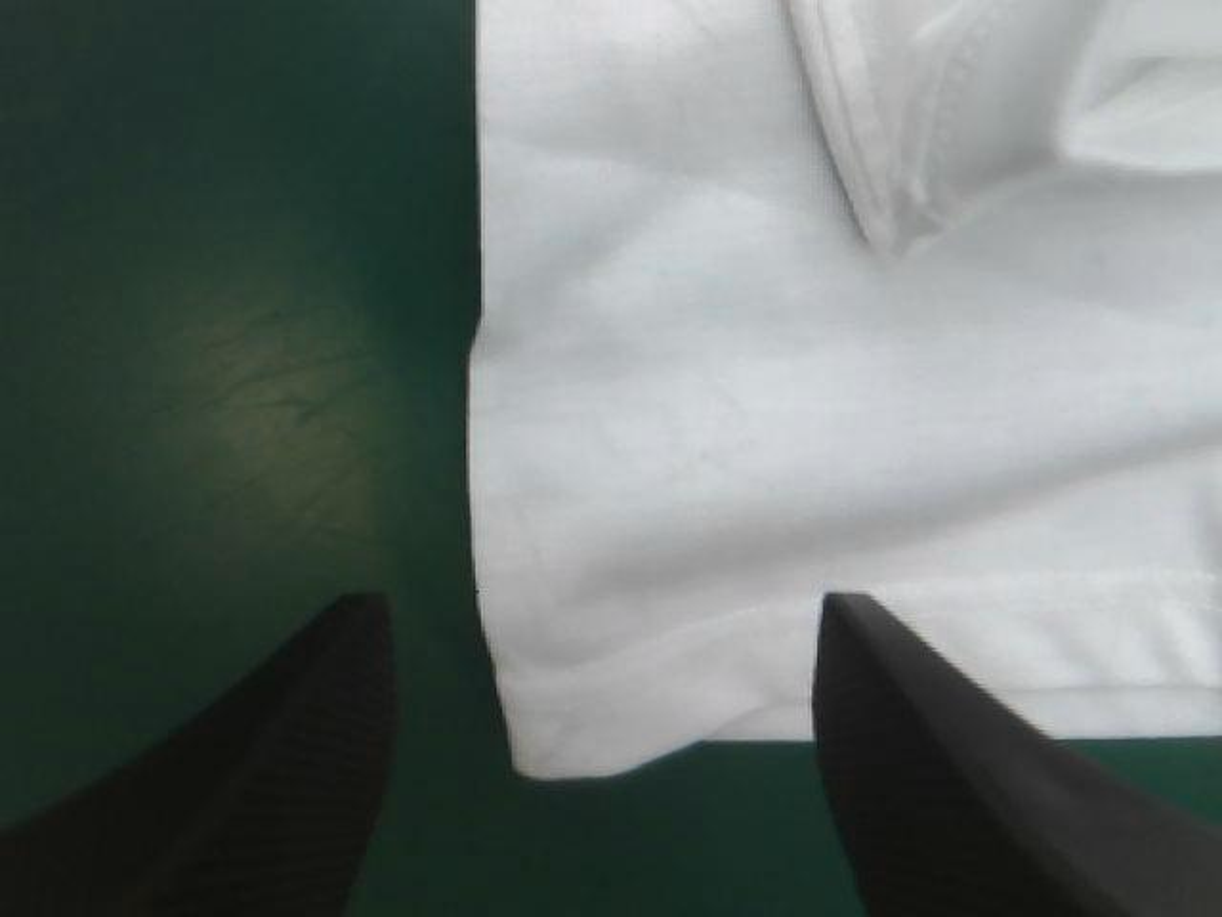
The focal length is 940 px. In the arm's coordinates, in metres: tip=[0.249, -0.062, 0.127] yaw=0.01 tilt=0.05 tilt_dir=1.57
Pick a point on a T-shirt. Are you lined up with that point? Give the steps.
T-shirt: pixel (764, 478)
Spot straight below the gripper: (610, 515)
Gap right in the picture ≈ 0.026 m
Gap up in the picture ≈ 0.007 m
Picture right, in the arm's axes = (cos(yaw), sin(yaw)) = (cos(0.01), sin(0.01)) = (1.000, 0.010)
Picture up, in the arm's axes = (-sin(yaw), cos(yaw)) = (-0.010, 1.000)
Move = gap right × picture right + gap up × picture up = 0.026 × (1.000, 0.010) + 0.007 × (-0.010, 1.000) = (0.026, 0.007) m
Target = tip + move = (0.249, -0.062) + (0.026, 0.007) = (0.275, -0.055) m
Distance to move = √(0.026² + 0.007²) = 0.027 m
Lined up (within 0.02 m)? 0.027 ≥ 0.02, so no
